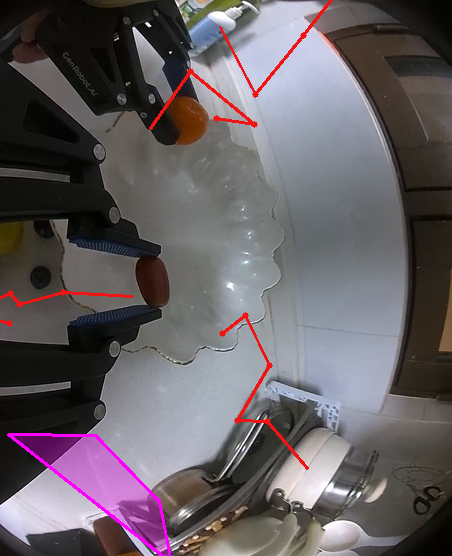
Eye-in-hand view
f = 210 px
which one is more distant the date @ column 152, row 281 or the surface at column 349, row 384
the surface at column 349, row 384
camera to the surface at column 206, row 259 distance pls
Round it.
around 11 inches
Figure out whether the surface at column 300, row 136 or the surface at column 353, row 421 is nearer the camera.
the surface at column 300, row 136
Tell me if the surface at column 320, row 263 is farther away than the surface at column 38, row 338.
yes
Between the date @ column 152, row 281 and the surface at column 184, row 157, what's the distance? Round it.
around 8 inches
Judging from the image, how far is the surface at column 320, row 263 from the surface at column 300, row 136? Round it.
around 8 inches
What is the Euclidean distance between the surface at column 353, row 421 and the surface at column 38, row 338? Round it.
around 22 inches
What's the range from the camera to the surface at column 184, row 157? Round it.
around 10 inches
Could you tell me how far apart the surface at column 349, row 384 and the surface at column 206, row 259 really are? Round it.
around 14 inches
